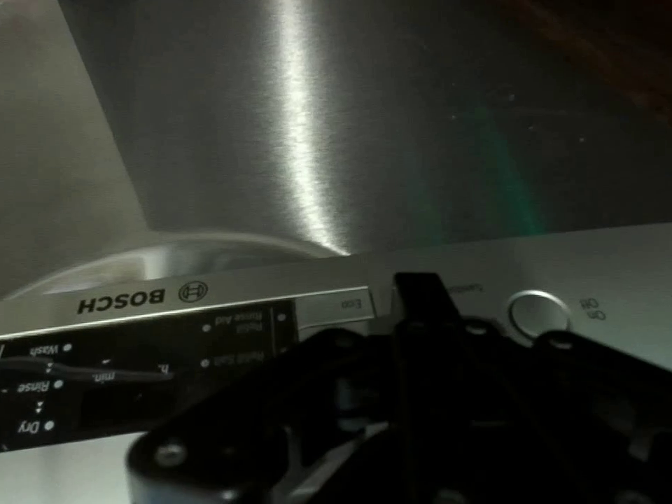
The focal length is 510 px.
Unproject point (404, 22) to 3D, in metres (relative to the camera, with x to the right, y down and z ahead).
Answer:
(0.066, -0.222, 0.499)

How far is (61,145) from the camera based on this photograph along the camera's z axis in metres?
0.34

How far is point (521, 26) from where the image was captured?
0.48m

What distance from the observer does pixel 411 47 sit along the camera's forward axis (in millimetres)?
443

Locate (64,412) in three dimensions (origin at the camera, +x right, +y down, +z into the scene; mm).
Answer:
(-92, 55, 172)

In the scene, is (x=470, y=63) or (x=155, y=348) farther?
(x=470, y=63)

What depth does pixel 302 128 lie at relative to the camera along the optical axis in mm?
342

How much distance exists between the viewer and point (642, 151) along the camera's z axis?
11.61 inches

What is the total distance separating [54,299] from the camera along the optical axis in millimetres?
204

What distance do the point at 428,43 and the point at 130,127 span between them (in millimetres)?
261

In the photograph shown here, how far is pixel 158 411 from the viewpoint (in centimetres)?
17.1

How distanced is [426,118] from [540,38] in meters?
0.19

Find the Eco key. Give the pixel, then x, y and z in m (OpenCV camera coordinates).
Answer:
(335, 306), at (0.000, 0.021, 0.196)

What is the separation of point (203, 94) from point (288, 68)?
77 millimetres

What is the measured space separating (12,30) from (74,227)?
0.47m

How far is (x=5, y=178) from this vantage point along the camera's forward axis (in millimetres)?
316

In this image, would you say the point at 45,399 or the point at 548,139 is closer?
the point at 45,399

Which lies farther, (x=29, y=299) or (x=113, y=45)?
(x=113, y=45)
